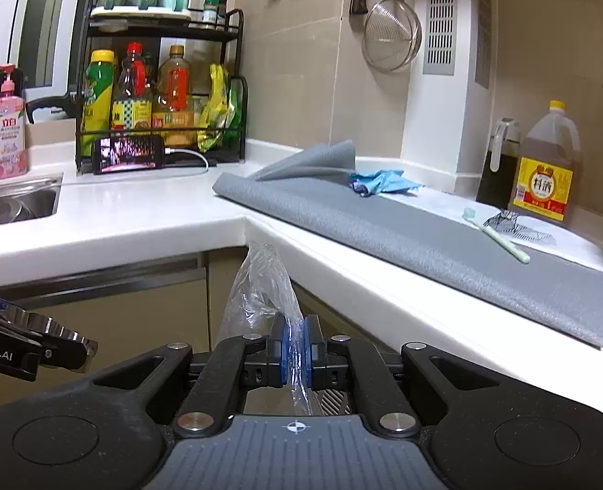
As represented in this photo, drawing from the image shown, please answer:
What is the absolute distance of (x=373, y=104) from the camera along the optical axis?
0.642 meters

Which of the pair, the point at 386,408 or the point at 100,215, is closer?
the point at 386,408

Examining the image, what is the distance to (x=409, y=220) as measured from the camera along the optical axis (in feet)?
1.468

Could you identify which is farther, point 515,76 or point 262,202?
point 515,76

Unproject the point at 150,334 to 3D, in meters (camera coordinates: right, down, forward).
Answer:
(-0.192, 0.114, 0.398)

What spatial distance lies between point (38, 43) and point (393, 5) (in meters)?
0.940

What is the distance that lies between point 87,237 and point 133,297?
0.095m

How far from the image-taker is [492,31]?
588 mm

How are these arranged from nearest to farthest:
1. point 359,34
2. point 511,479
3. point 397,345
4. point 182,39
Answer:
1. point 511,479
2. point 397,345
3. point 359,34
4. point 182,39

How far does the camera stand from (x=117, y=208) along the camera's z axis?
40.5 cm

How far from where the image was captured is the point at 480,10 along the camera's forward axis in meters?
0.541

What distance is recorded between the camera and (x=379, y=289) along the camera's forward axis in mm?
263

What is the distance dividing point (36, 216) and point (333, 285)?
40.6 centimetres

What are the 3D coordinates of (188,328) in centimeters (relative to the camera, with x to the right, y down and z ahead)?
(-14.9, 11.1, 43.1)

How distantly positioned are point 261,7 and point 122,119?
43.9cm

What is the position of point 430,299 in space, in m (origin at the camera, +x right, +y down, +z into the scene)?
(0.100, 0.042, 0.251)

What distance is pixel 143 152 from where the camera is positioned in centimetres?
66.1

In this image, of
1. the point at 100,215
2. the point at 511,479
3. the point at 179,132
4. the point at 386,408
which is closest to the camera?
the point at 511,479

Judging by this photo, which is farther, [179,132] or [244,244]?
[179,132]

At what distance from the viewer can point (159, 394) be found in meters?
0.064

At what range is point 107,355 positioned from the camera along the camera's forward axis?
367mm

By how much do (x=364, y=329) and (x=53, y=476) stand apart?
268 mm

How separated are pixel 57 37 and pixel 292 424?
3.509 feet
